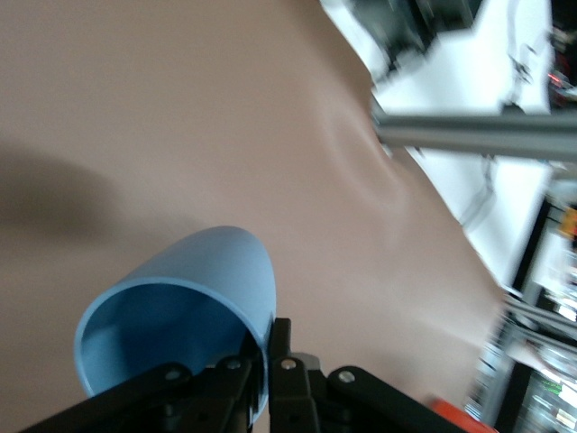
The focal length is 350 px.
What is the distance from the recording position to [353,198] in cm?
50.6

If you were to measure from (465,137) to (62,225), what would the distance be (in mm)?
412

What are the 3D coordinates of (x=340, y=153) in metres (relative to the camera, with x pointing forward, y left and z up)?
(0.461, -0.065, 0.088)

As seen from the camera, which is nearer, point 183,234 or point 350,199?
point 183,234

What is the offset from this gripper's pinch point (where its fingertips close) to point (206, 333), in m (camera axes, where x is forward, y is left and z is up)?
(0.036, 0.038, -0.002)

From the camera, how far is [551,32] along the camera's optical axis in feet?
3.136

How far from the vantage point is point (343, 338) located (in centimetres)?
58.1

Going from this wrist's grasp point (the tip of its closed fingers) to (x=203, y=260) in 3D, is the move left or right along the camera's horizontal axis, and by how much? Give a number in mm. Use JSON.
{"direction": "left", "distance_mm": 24}

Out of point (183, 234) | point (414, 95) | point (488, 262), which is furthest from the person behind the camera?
point (488, 262)

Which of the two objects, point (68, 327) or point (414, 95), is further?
point (414, 95)

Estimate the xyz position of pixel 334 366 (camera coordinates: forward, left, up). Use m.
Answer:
(0.580, -0.073, -0.244)

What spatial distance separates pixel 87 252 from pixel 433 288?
75.2cm

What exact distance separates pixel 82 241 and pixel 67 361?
0.321ft

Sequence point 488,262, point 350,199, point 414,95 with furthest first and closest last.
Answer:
point 488,262 > point 414,95 > point 350,199

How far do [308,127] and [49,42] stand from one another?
255 mm

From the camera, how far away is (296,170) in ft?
1.339

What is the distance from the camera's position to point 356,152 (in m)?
0.487

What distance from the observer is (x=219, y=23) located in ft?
0.990

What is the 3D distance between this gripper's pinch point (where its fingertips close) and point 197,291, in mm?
69

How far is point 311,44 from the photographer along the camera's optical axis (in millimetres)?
383

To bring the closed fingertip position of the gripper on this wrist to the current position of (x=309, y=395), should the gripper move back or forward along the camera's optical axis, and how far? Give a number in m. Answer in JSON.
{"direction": "back", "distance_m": 0.064}

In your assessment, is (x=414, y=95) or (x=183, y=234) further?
(x=414, y=95)

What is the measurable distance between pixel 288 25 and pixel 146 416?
364mm

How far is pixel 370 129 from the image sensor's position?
49.8cm

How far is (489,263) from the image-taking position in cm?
114.9

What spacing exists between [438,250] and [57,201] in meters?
0.748

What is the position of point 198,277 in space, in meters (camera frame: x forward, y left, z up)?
(0.123, 0.033, -0.020)
